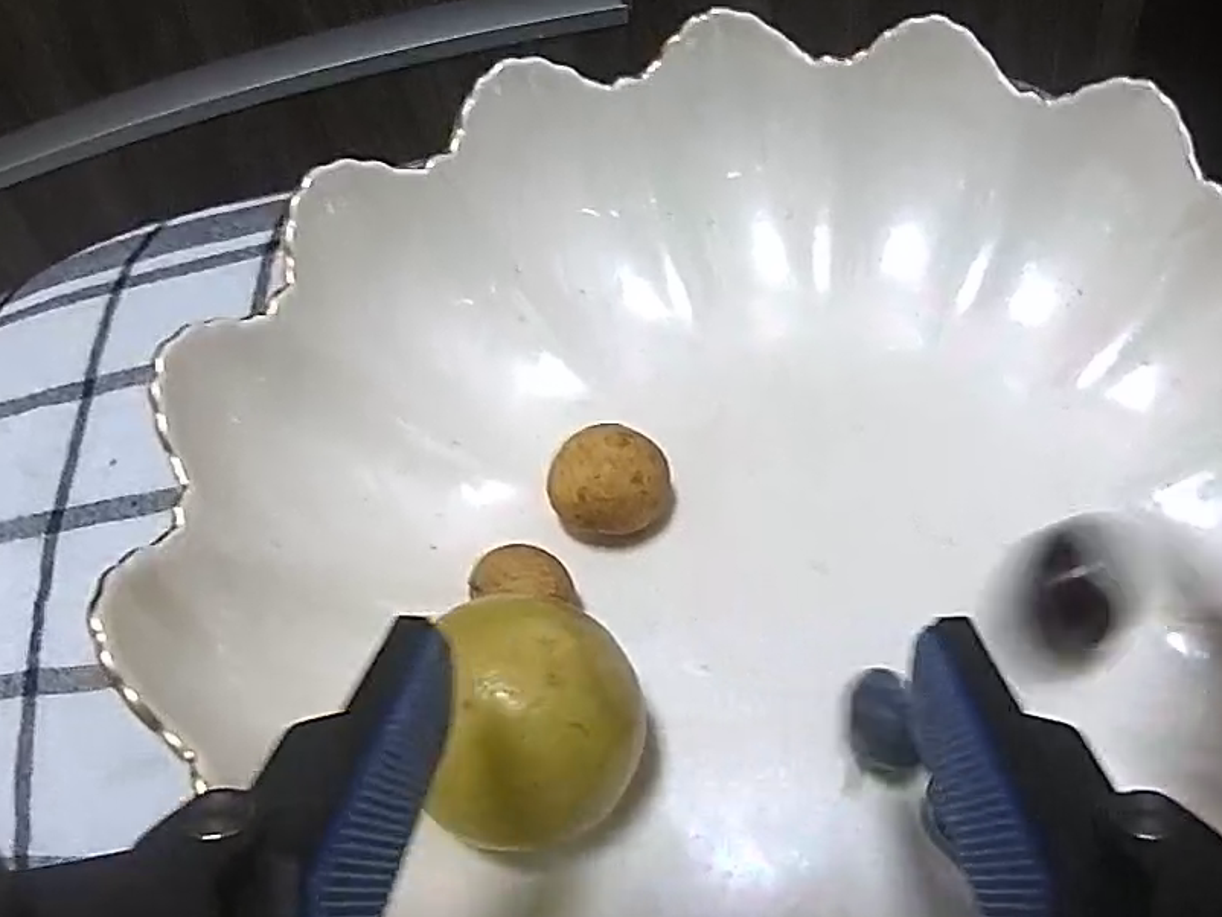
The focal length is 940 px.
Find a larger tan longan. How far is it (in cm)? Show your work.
Pixel: (608, 483)
Edge pixels: (547, 496), (671, 475)
Size in pixels = √((671 − 547)² + (496 − 475)²) = 126 px
Real size ≈ 2.9 cm
Depth = focal length × real size / size in pixels = 940 × 2.9 / 126 = 21.6 cm
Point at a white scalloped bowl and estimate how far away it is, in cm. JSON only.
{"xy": [844, 210], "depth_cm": 26.4}
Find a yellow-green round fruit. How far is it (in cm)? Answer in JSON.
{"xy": [538, 738], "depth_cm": 14.7}
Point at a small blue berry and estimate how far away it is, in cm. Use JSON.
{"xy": [881, 718], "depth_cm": 17.5}
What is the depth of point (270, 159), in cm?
57.5
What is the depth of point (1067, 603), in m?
0.202
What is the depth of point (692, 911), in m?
0.161
